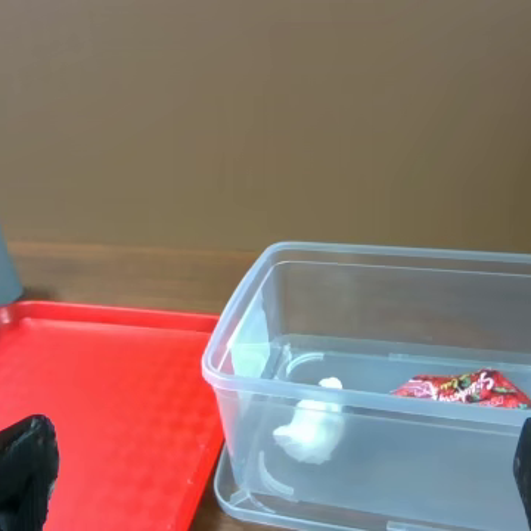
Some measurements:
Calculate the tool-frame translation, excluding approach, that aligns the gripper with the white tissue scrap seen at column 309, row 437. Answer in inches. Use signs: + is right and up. +0.5, -4.8
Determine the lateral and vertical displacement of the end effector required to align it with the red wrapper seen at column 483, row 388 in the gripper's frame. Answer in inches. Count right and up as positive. +5.9, -6.7
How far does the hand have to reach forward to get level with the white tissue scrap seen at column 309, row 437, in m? 0.125
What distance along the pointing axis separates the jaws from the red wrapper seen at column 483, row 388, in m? 0.224
